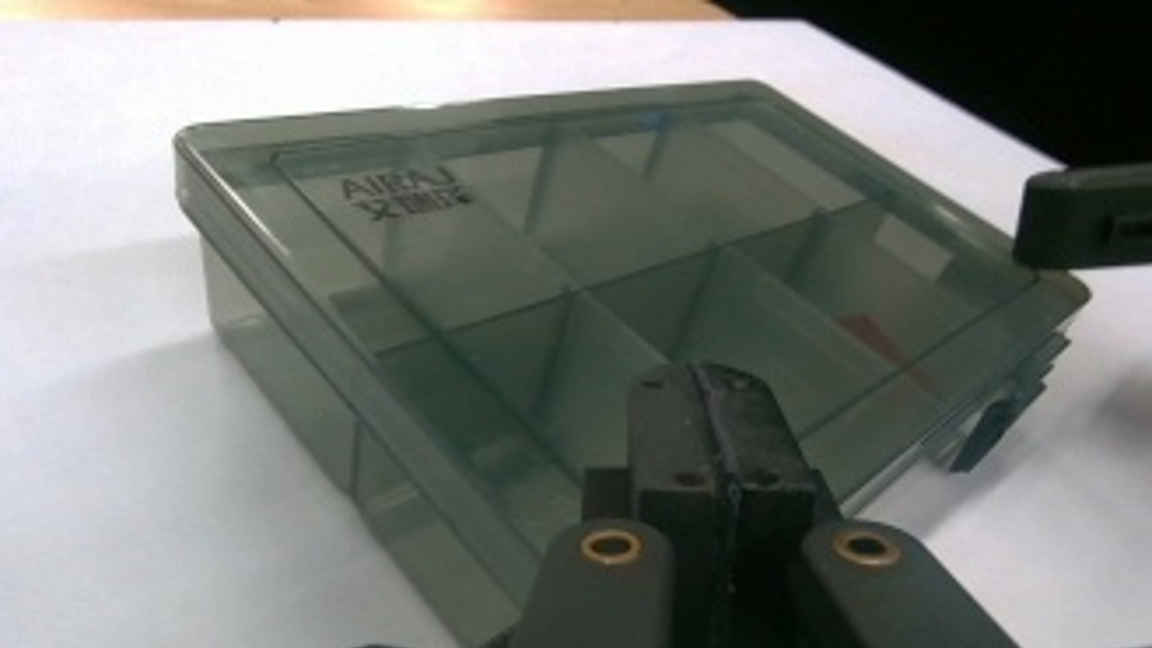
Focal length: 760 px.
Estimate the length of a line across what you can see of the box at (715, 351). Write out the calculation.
Physical span ≈ 19.7 cm
Edge pixels: (262, 389), (1061, 323)
Apparent span = √((1061 − 262)² + (389 − 323)²) = 802 px
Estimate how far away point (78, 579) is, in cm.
12.7
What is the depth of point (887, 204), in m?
0.247
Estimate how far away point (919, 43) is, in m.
1.036
